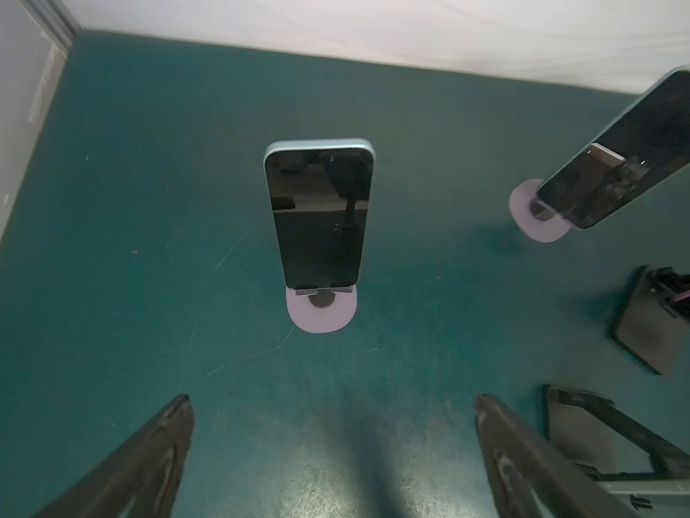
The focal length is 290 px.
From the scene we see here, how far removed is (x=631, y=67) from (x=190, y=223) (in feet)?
2.216

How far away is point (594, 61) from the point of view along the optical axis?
0.443 meters

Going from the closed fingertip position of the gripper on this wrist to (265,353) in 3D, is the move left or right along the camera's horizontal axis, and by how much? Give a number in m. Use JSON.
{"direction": "left", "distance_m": 0.084}

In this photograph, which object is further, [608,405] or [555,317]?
[555,317]

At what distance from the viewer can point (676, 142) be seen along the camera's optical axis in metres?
0.267

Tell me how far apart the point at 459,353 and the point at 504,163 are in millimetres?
258

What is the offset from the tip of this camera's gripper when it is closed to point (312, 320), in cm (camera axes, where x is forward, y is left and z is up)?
(23.9, 3.4, -1.7)

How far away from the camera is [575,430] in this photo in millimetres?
333

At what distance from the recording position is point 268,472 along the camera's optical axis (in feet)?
0.971

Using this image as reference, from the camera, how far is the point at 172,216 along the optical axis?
348 mm

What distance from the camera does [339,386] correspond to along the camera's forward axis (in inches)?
12.71

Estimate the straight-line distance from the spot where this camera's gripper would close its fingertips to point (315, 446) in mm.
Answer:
250

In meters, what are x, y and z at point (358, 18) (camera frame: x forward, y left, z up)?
(0.393, -0.018, 0.311)

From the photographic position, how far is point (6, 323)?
300mm

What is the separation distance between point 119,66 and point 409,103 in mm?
418

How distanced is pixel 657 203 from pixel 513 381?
13.10 inches

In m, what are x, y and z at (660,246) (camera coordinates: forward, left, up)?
(0.411, -0.425, 0.016)

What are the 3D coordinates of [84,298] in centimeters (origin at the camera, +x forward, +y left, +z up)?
(31.5, 29.2, -4.1)

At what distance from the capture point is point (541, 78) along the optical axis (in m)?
0.467

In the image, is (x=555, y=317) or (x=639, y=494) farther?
(x=555, y=317)

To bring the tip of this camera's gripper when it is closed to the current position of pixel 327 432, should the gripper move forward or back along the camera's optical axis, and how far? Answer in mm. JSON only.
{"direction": "forward", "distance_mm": 215}

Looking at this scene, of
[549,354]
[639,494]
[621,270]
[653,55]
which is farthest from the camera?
[653,55]

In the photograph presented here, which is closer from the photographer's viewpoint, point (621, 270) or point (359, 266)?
point (359, 266)

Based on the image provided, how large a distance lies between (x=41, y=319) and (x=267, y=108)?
1.164ft

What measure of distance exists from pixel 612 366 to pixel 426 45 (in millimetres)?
463

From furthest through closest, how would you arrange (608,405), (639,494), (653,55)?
(653,55) → (608,405) → (639,494)

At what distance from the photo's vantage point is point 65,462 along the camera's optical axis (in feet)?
0.913
